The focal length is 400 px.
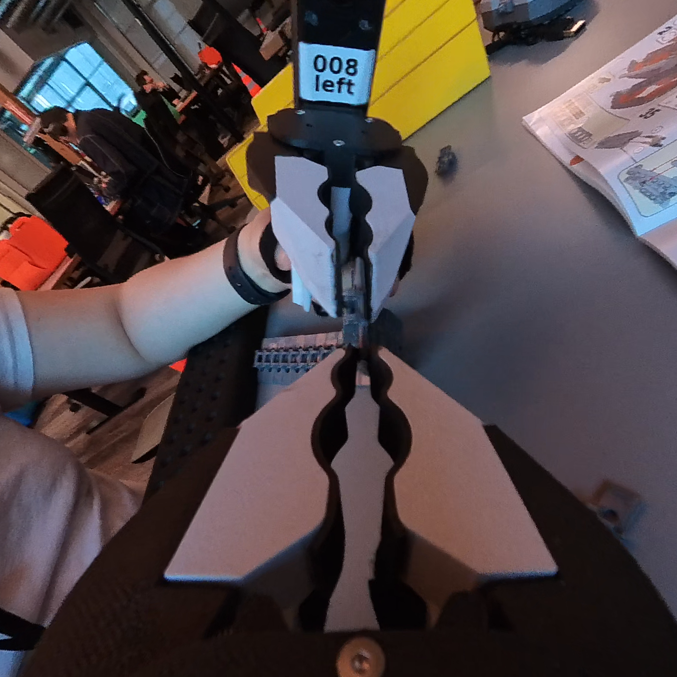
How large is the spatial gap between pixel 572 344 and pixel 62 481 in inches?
16.54

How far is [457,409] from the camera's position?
0.319 feet

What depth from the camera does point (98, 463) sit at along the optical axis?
91.82 inches

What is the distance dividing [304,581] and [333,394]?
0.049m

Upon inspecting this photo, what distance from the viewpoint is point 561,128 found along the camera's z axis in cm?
29.6

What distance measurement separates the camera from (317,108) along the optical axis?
0.828 ft

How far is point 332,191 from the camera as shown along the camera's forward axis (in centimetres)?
23.4

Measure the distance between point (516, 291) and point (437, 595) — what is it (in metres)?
0.200

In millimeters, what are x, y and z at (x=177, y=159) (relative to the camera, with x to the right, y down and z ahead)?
(-1138, -1253, 3180)

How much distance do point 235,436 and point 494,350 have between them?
163mm

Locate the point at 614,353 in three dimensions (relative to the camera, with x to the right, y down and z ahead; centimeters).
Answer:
(12.3, 0.7, 17.0)

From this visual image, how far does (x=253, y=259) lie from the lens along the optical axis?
0.318m

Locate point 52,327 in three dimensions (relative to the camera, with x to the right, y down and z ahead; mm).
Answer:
(-262, -6, 399)

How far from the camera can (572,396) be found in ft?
0.557

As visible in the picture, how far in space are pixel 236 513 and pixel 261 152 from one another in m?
0.189

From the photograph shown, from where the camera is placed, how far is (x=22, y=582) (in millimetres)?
298

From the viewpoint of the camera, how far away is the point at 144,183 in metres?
3.052
